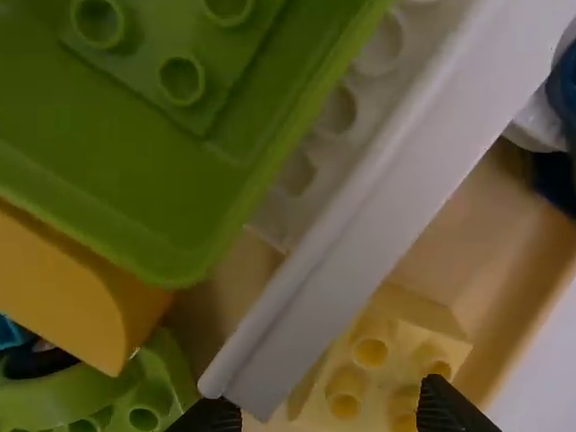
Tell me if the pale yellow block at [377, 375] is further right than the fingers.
Yes.
